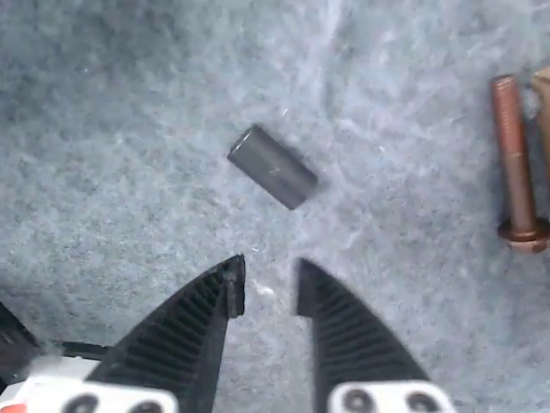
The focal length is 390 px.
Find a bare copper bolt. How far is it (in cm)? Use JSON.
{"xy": [513, 163], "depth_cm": 16.0}
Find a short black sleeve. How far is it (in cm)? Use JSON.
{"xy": [273, 166], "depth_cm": 16.8}
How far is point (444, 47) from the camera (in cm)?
15.4
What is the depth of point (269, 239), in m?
0.19
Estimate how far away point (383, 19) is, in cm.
15.0
